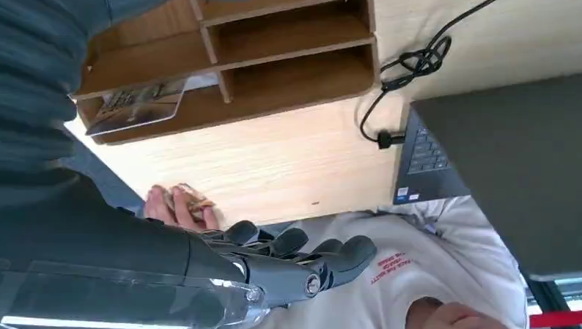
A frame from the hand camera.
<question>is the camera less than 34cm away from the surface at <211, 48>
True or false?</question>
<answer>true</answer>
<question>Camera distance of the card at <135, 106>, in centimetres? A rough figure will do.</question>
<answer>around 19cm</answer>
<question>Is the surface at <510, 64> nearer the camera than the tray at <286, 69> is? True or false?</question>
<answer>false</answer>
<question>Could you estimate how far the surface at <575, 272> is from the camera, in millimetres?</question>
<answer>around 196mm</answer>
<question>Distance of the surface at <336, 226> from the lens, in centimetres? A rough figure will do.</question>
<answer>around 79cm</answer>
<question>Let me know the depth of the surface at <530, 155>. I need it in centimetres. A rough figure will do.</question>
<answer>around 28cm</answer>
